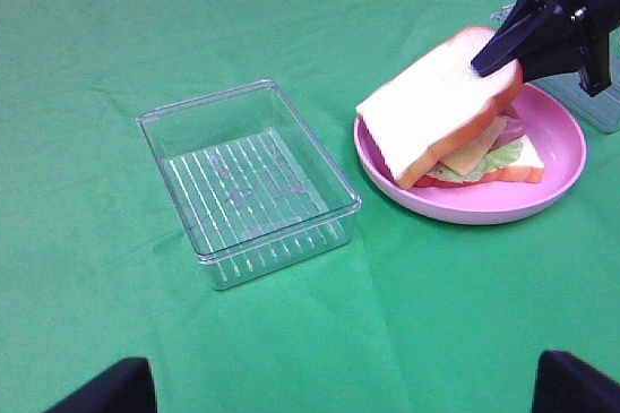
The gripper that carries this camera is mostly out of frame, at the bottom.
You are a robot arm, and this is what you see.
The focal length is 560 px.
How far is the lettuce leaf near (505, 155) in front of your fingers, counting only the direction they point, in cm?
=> To be level with the lettuce leaf near (505, 155), the gripper must still advance 40.0 centimetres.
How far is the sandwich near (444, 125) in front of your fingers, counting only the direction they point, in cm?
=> To be level with the sandwich near (444, 125), the gripper must still advance 36.8 centimetres.
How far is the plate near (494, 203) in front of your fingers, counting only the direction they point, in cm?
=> To be level with the plate near (494, 203), the gripper must still advance 37.5 centimetres.
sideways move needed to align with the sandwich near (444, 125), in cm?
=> The horizontal offset in the image from the tool tip to the sandwich near (444, 125) is 8.9 centimetres right.
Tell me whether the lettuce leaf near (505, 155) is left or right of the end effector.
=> Measured against the claw, the lettuce leaf near (505, 155) lies right.
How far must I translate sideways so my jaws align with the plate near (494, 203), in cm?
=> Taken left-right from the claw, the plate near (494, 203) is located 14.1 centimetres right.
